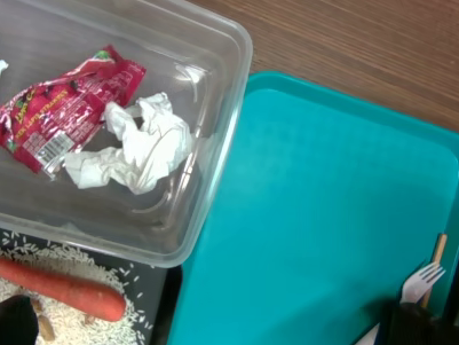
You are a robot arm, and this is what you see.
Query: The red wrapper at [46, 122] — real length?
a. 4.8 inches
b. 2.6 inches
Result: a
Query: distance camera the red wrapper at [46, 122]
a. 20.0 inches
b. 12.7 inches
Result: b
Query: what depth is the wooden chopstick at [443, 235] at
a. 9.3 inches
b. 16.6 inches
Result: b
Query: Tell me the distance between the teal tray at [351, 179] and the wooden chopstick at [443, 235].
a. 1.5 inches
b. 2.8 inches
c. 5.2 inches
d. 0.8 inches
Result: c
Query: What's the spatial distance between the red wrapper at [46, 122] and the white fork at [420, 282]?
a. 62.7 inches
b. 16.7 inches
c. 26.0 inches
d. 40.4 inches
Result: b
